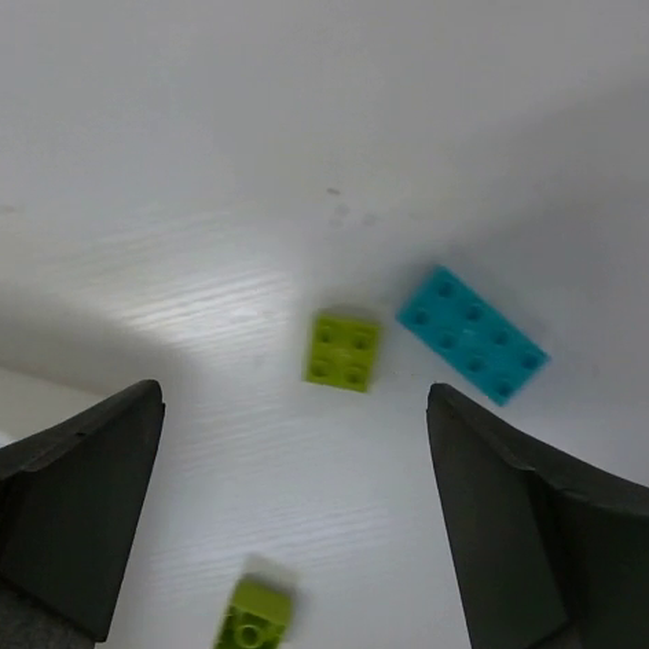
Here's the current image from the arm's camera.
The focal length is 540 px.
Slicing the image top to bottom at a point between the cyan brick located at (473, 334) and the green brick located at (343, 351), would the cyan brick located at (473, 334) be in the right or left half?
Right.
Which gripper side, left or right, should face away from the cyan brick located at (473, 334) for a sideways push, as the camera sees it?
Left.
